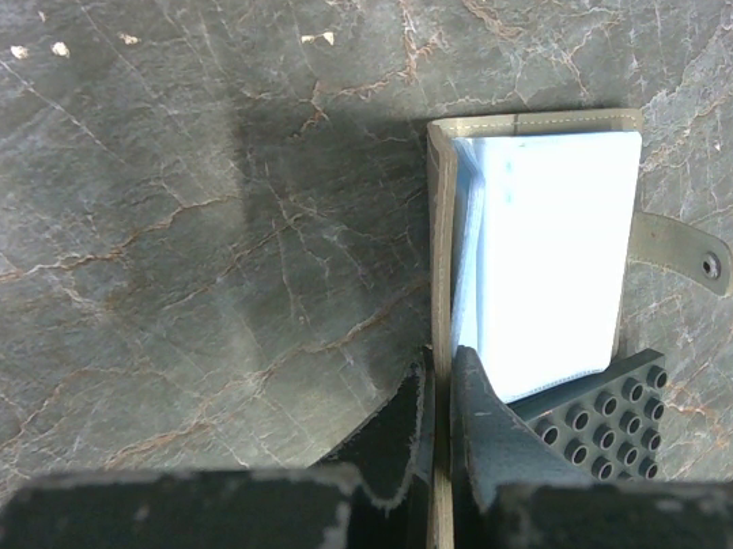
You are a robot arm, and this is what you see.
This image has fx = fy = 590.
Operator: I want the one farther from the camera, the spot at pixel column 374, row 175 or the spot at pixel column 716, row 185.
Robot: the spot at pixel column 716, row 185
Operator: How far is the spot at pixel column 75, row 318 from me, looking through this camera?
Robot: 151mm
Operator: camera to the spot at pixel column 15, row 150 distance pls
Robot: 137mm
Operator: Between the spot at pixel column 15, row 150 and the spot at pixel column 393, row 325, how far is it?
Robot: 109mm
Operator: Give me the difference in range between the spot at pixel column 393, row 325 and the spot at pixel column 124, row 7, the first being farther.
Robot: 55mm
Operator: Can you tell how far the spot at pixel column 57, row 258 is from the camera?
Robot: 146mm
